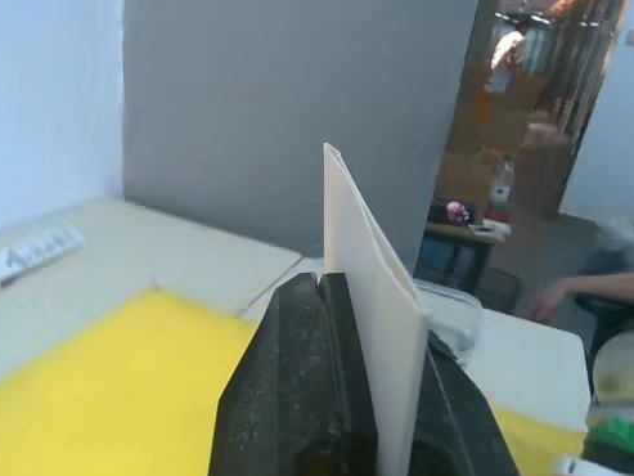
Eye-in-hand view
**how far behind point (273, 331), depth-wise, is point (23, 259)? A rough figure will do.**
~53 cm.

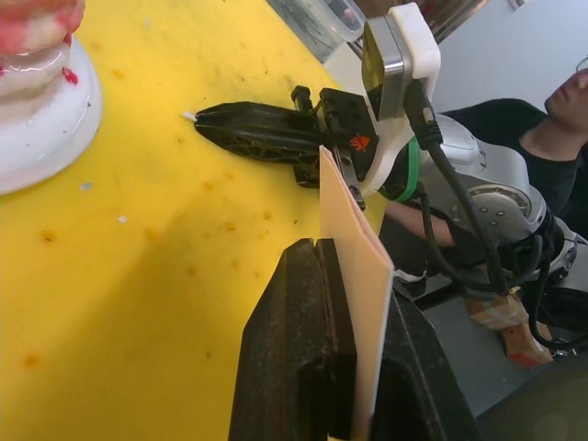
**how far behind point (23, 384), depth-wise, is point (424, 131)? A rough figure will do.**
~7 cm.

